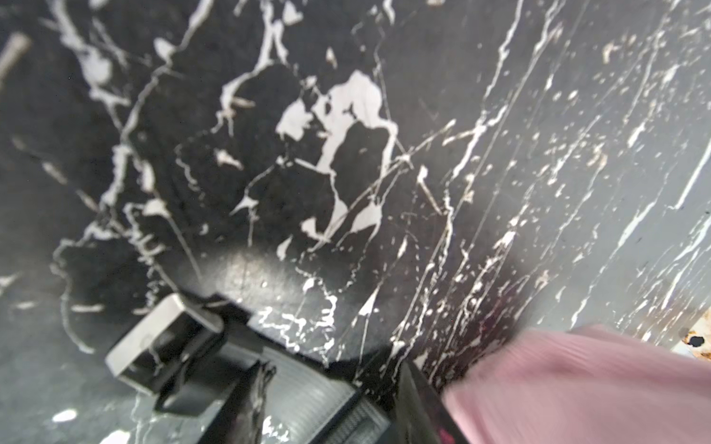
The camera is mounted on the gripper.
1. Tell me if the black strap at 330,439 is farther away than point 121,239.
Yes
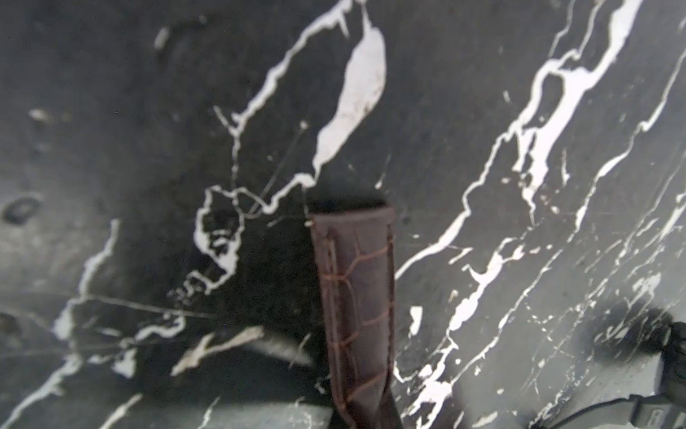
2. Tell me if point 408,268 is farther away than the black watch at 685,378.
No
